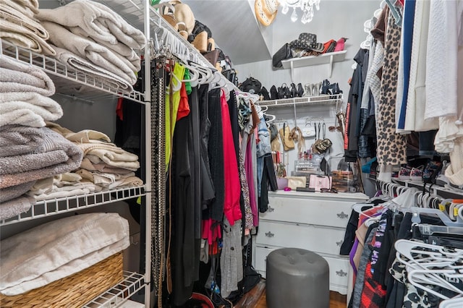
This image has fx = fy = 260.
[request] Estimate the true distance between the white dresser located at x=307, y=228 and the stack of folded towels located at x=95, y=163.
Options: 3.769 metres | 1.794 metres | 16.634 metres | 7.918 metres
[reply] 1.794 metres
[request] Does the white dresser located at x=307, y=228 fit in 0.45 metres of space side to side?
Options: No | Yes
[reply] No
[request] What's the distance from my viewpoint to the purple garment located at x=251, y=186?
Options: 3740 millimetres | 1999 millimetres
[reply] 1999 millimetres
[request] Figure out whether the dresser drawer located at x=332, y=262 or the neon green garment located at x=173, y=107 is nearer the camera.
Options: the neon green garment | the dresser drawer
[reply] the neon green garment
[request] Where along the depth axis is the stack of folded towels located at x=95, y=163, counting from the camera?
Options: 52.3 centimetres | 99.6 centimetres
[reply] 99.6 centimetres
